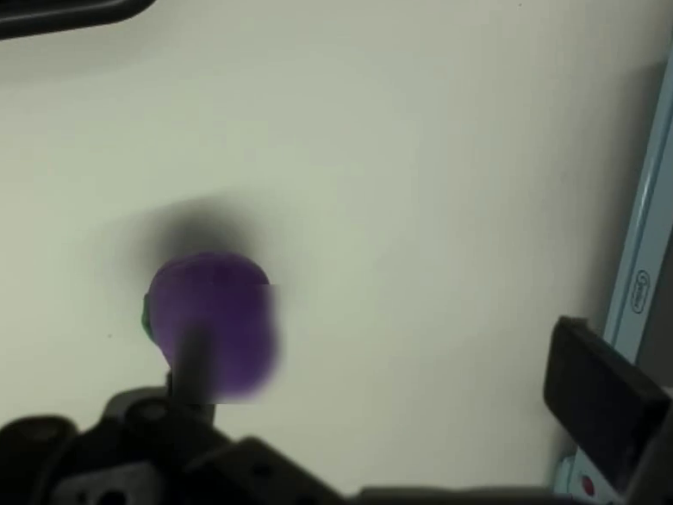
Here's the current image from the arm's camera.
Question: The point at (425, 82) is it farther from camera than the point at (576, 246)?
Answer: no

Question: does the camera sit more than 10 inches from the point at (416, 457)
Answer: yes

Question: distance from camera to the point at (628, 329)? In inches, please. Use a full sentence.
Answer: The estimated depth of the point at (628, 329) from the camera is 14.9 inches.

